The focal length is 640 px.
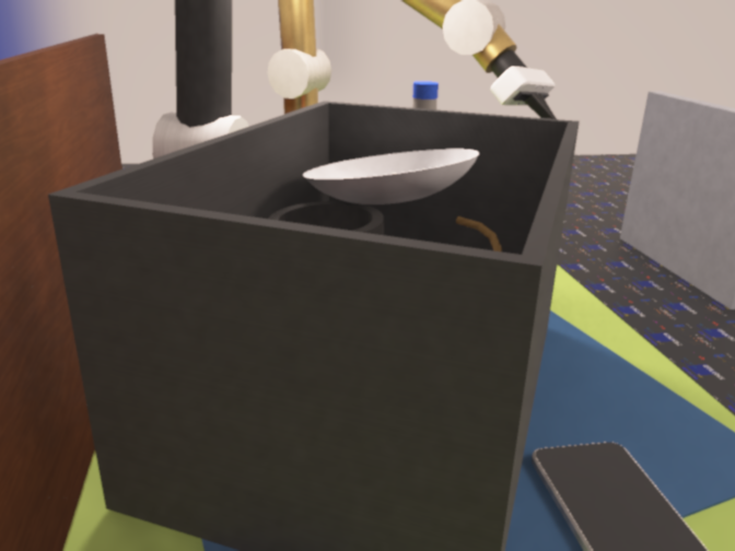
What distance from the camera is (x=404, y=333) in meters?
0.30

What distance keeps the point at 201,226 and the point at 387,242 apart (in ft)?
0.32

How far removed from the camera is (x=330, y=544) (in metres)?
0.37

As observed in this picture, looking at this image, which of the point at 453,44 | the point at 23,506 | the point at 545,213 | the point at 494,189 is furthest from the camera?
the point at 453,44

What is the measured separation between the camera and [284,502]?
0.37m

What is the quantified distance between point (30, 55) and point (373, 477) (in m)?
0.93

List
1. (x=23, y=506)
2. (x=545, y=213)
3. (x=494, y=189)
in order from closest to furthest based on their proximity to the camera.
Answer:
(x=545, y=213), (x=494, y=189), (x=23, y=506)

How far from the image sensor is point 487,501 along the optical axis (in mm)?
322

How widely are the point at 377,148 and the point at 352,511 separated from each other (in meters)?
0.41

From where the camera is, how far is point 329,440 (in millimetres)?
342

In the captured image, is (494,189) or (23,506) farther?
(23,506)

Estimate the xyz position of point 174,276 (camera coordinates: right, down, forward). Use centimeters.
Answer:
(-10.1, 0.0, 33.5)

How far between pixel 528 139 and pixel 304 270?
1.235 ft

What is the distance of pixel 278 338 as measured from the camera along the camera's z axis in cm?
32.8

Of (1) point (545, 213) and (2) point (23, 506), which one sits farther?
(2) point (23, 506)

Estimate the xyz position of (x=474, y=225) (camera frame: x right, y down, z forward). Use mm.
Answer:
(86, -40, 514)

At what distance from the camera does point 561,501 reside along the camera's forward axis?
436 millimetres

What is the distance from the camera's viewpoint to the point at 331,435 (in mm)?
340

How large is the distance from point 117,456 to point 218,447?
8.1 cm

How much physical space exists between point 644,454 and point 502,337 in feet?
0.93

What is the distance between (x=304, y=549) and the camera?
0.38 m

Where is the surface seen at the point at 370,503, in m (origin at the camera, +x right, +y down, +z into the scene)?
(0.002, 0.125, 0.349)
